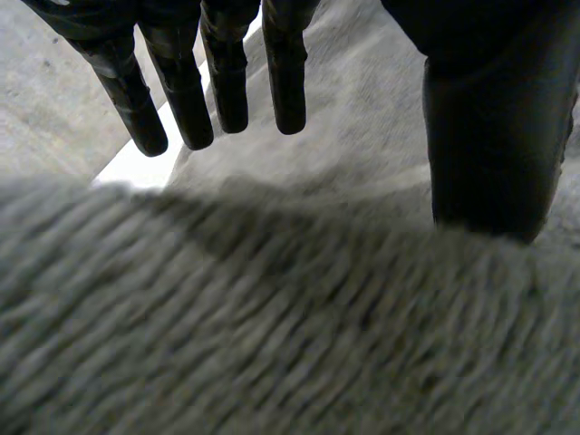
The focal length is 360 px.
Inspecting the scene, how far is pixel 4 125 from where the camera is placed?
0.477 m

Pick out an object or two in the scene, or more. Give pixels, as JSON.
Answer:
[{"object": "towel", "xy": [273, 325]}]

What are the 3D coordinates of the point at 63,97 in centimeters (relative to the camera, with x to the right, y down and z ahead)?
(-34.1, -18.5, 53.0)

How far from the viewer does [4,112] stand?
1.567 ft

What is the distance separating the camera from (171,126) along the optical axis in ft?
1.822

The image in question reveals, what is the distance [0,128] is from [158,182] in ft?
0.795

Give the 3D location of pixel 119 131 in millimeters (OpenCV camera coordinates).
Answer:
(-287, -148, 590)

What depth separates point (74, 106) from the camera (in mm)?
540

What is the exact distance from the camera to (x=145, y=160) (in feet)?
1.658

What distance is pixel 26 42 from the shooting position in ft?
1.626

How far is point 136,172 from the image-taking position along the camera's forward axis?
0.490 metres

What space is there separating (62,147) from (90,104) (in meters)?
0.082

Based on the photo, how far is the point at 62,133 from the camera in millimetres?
529
